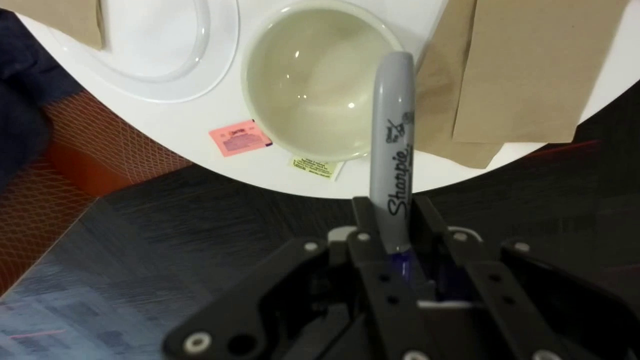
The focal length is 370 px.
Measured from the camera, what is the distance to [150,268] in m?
1.90

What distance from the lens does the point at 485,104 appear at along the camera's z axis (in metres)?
0.33

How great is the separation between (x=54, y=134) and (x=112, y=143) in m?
0.12

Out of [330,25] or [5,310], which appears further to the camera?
[5,310]

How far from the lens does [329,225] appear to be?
1.53m

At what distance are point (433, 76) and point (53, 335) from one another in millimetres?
3200

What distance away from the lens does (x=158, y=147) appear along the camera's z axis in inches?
31.16

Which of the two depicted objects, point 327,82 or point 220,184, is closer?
point 327,82

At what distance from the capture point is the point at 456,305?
9.6 centimetres

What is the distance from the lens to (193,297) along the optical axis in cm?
202.5

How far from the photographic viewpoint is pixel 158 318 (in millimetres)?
2221

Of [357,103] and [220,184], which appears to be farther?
[220,184]

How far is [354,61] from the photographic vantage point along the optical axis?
0.32 metres

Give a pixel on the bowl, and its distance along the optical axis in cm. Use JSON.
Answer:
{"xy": [320, 79], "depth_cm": 33.8}

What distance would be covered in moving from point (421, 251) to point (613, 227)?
5.284 feet

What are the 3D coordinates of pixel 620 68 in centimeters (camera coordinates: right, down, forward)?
(24.7, -9.4, 30.6)

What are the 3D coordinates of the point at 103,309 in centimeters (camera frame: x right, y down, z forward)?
(-133.6, 77.9, 223.6)

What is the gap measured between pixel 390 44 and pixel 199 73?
7.54 inches
